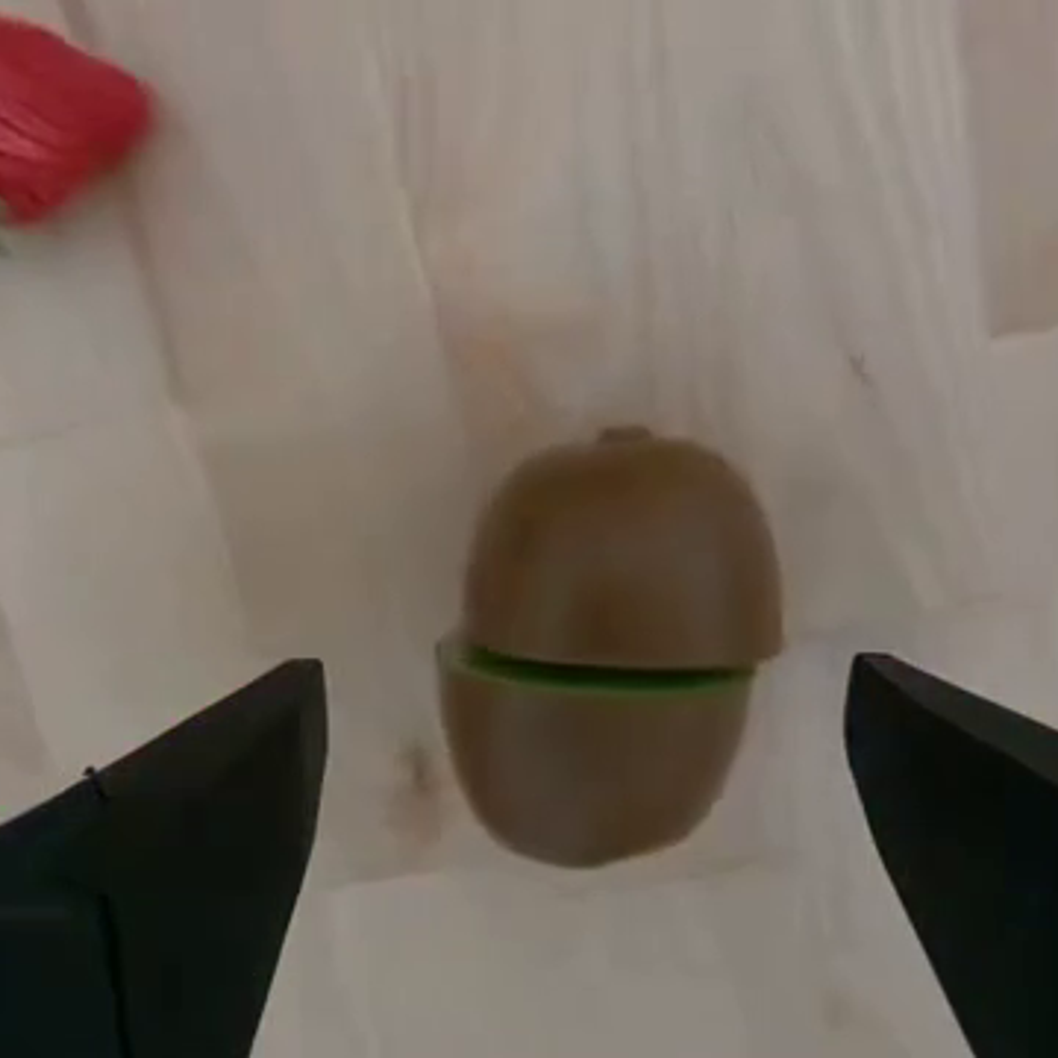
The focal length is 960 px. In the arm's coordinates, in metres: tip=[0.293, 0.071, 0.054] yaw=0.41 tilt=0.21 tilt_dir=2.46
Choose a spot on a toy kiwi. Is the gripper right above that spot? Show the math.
Toy kiwi: at (606, 683)
Spot straight below the gripper: (583, 632)
Error right in the image ≈ 0.003 m
Error up in the image ≈ -0.008 m
Image right, in the arm's axes = (cos(yaw), sin(yaw)) = (cos(0.41), sin(0.41)) = (0.917, 0.399)
Image up, in the arm's axes = (-sin(yaw), cos(yaw)) = (-0.399, 0.917)
Move = error right * image right + error up * image up = 0.003 * (0.917, 0.399) + (-0.008) * (-0.399, 0.917) = (0.006, -0.006) m
Goal = tip + move = (0.293, 0.071) + (0.006, -0.006) = (0.299, 0.065) m
Length of the move = sqrt(0.006^2 + (-0.006)^2) = 0.008 m
Lined up (within 0.02 m)? 0.008 < 0.02, so yes
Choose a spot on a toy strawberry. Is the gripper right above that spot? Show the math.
Toy strawberry: at (4, 116)
Spot straight below the gripper: (583, 632)
Error right in the image ≈ -0.086 m
Error up in the image ≈ 0.073 m
Image right, in the arm's axes = (cos(yaw), sin(yaw)) = (cos(0.41), sin(0.41)) = (0.917, 0.399)
Image up, in the arm's axes = (-sin(yaw), cos(yaw)) = (-0.399, 0.917)
Move = error right * image right + error up * image up = -0.086 * (0.917, 0.399) + 0.073 * (-0.399, 0.917) = (-0.108, 0.033) m
Goal = tip + move = (0.293, 0.071) + (-0.108, 0.033) = (0.185, 0.104) m
Length of the move = sqrt((-0.108)^2 + 0.033^2) = 0.113 m
Lined up (within 0.02 m)? 0.113 >= 0.02, so no
